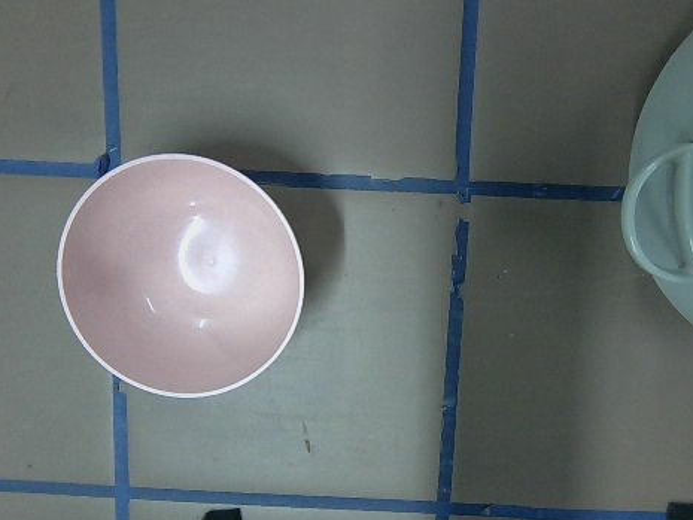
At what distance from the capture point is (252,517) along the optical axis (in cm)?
51.9

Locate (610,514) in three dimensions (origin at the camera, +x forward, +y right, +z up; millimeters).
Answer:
(495, 195, -189)

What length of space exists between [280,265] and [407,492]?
0.20 meters

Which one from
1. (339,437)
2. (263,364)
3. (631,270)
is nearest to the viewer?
(263,364)

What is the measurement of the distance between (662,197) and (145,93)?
333 mm

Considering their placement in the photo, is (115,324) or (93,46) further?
(93,46)

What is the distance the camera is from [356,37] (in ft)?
1.50

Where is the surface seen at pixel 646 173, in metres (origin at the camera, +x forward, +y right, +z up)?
(0.340, 0.151, 0.044)

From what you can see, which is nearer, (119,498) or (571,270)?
(571,270)

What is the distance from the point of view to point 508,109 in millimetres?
456

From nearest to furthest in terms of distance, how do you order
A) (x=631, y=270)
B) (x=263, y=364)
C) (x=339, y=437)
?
(x=263, y=364) → (x=631, y=270) → (x=339, y=437)

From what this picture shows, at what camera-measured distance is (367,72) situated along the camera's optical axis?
0.46 meters

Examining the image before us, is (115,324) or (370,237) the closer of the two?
(115,324)

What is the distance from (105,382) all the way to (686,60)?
438mm

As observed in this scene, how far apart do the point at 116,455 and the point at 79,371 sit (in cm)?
6.8

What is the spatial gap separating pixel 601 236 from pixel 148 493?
0.38 m

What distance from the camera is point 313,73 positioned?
0.46 meters

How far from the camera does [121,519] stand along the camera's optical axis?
52.8 cm

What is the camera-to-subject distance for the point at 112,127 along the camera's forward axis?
48.1cm

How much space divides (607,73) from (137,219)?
0.32 m

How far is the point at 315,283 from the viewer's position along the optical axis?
0.49 m

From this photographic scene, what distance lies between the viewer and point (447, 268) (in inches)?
18.76

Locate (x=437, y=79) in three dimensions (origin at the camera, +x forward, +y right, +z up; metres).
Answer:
(0.457, 0.060, 0.119)
